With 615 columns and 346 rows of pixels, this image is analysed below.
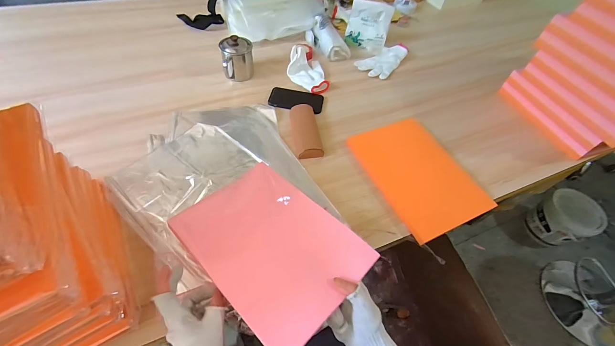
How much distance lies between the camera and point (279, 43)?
0.94m

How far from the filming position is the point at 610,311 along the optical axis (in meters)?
1.56

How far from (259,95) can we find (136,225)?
18.06 inches

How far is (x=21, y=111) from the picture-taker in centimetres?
35.8

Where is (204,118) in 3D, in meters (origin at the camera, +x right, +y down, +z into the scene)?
(-0.266, -0.141, 0.685)

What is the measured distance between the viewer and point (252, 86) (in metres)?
0.79

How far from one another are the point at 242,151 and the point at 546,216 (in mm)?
2101

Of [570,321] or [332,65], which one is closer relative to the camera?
[332,65]

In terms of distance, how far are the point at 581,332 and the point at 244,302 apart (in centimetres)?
194.1

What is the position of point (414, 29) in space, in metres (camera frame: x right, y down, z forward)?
(0.460, -0.614, 1.136)

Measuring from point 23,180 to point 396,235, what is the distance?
570 mm

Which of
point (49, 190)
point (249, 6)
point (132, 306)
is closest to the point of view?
point (49, 190)

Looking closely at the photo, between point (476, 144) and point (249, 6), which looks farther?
point (249, 6)

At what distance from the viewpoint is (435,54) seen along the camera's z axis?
39.48 inches

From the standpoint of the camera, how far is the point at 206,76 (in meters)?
0.81

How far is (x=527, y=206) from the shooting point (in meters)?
1.85

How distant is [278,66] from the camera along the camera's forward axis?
0.85 meters

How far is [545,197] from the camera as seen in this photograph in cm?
174.4

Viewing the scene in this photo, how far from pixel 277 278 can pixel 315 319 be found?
0.280ft

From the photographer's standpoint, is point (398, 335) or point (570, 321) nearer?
point (398, 335)

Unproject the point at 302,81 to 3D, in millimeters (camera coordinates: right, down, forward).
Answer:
(-14, -283, 819)

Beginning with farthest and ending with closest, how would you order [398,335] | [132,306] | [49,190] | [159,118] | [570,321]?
[570,321] > [398,335] > [159,118] > [132,306] > [49,190]

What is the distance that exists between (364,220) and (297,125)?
0.29 meters
